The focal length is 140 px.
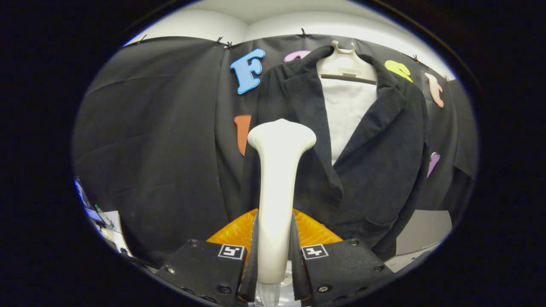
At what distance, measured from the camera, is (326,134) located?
0.228m

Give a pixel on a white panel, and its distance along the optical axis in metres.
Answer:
(345, 115), 0.224 metres

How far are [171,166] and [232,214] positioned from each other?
0.684m

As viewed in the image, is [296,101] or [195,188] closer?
[296,101]

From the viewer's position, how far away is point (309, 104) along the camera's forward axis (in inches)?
9.17

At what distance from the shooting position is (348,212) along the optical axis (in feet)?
0.699

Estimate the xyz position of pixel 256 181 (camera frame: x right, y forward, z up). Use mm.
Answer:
(-52, 338, -75)

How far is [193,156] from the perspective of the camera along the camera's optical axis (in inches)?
27.79

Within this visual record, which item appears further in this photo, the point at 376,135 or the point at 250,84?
the point at 250,84

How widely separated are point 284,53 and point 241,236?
95.0 centimetres

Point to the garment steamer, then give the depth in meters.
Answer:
[277,187], 0.123 meters

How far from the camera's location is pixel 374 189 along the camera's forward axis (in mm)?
192

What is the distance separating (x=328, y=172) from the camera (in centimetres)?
22.2

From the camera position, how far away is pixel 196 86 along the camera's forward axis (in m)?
0.583

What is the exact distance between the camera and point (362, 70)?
193 mm

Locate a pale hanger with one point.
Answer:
(346, 66)

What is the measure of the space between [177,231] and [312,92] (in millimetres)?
1170

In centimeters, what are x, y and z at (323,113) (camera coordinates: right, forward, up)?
(8.7, 23.3, 9.0)

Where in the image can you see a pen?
(103, 216)

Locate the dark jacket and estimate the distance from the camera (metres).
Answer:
(376, 162), 0.196 metres

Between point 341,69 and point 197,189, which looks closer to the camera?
point 341,69

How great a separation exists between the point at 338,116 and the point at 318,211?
0.214 metres
